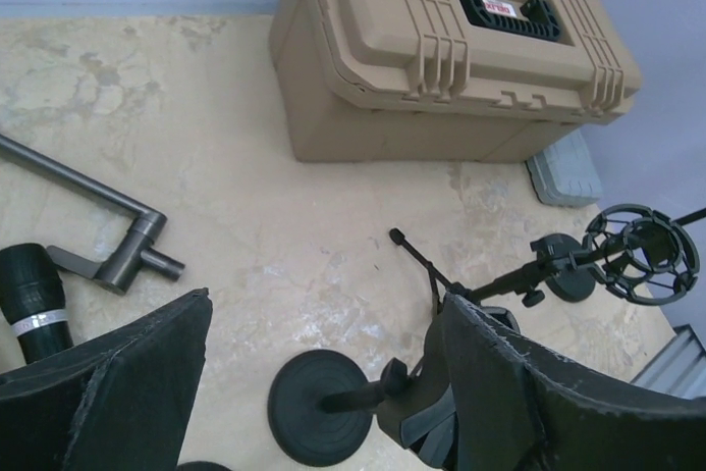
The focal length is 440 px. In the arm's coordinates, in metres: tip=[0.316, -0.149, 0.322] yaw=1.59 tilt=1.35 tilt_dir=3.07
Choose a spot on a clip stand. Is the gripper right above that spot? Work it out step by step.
Clip stand: pixel (324, 404)
Spot straight below the gripper: (206, 402)
Offset right in the image ≈ 0.109 m
Offset up in the image ≈ 0.002 m
Image right, in the arm's axes = (cos(yaw), sin(yaw)) = (cos(1.59), sin(1.59)) = (-0.019, 1.000)
Image up, in the arm's axes = (-sin(yaw), cos(yaw)) = (-1.000, -0.019)
Move = offset right × image right + offset up × image up = 0.109 × (-0.019, 1.000) + 0.002 × (-1.000, -0.019) = (-0.004, 0.109) m
Target = tip + move = (0.316, -0.149) + (-0.004, 0.109) = (0.312, -0.040) m
Distance to move = √((-0.004)² + 0.109²) = 0.109 m
Lined up (within 0.02 m)? 0.109 ≥ 0.02, so no
